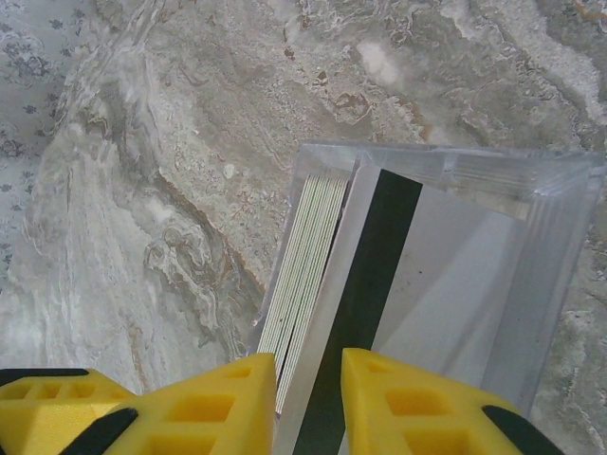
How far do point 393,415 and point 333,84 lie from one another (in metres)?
0.18

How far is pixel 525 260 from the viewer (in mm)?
128

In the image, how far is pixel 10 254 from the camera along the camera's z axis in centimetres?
54.5

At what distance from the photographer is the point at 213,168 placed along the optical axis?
10.05 inches

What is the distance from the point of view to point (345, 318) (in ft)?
0.33

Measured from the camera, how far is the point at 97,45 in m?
0.41

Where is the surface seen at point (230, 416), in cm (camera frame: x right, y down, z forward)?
(-1.3, 3.2, 6.3)

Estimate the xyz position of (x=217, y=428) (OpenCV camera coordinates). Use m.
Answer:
(-0.014, 0.032, 0.059)

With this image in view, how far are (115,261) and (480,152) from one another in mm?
300

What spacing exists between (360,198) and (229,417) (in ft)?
0.20

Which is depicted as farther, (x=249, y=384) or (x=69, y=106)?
(x=69, y=106)

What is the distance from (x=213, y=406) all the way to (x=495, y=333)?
9.6 cm

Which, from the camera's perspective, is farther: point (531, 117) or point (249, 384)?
point (531, 117)

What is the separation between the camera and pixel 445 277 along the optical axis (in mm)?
108

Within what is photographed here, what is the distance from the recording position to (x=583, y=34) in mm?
134

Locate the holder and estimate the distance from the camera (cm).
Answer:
(560, 246), 12.9 cm

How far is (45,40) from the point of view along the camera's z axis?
47.0cm

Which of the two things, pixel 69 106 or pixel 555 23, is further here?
pixel 69 106
